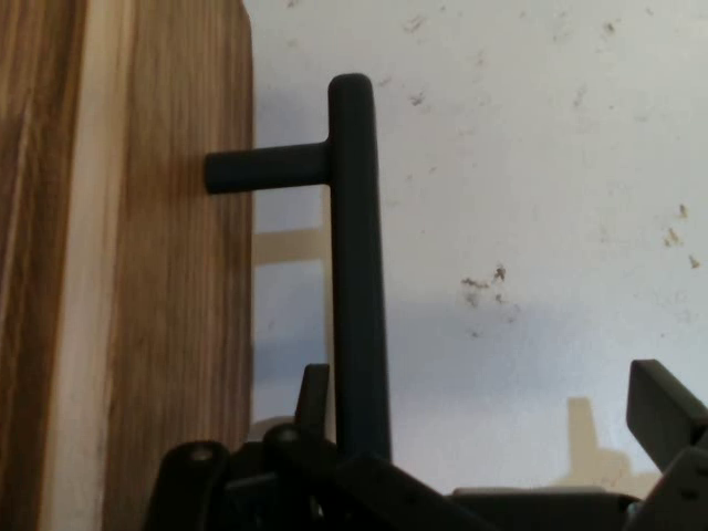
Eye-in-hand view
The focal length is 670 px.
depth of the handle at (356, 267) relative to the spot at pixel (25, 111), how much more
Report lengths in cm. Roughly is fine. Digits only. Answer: 4
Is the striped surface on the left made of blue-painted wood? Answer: No, it's brown with a paler stripe.
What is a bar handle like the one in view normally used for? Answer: Pulling open a drawer or door.
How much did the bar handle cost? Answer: Can't tell from the photo.
